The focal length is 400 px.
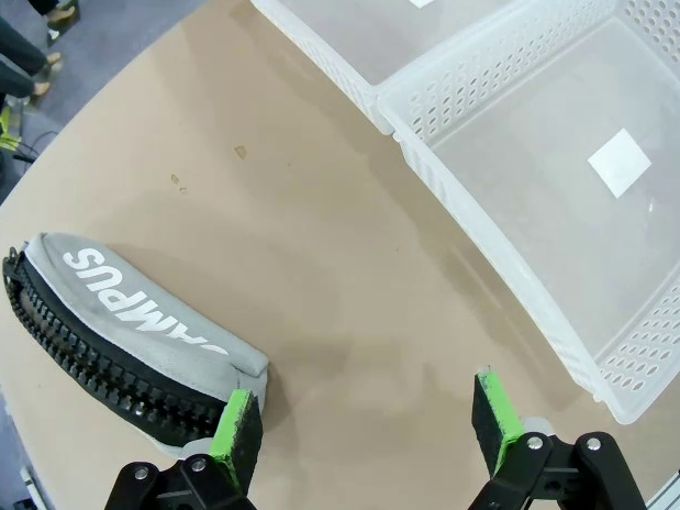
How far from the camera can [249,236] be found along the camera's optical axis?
276 mm

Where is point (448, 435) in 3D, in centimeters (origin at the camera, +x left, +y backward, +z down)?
(-6.9, -22.9, 11.5)

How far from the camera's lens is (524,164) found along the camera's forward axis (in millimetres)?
246

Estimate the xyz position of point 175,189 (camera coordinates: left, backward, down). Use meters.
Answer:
(0.131, -0.296, -0.053)

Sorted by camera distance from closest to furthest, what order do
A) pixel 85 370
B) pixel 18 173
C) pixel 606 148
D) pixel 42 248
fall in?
pixel 85 370 → pixel 42 248 → pixel 606 148 → pixel 18 173

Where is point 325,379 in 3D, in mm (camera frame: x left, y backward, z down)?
(9, -249, 81)

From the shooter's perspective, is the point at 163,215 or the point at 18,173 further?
the point at 18,173

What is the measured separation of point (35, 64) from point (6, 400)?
2231 millimetres

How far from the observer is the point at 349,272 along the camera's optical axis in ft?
0.850

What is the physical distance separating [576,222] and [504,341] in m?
0.093

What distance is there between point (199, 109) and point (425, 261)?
222 mm

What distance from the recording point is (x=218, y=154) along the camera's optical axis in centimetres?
29.4

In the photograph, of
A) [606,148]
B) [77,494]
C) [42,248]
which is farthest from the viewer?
[77,494]

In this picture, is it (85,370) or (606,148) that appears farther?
(606,148)

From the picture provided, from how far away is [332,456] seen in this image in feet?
0.784

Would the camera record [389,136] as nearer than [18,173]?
Yes

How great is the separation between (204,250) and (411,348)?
0.162 meters

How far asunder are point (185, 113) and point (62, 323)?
206 mm

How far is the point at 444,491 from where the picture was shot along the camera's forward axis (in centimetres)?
22.1

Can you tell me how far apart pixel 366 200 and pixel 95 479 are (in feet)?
1.101

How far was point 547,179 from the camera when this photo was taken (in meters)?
0.241

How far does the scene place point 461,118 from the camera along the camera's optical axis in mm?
251

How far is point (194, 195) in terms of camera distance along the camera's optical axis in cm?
29.1
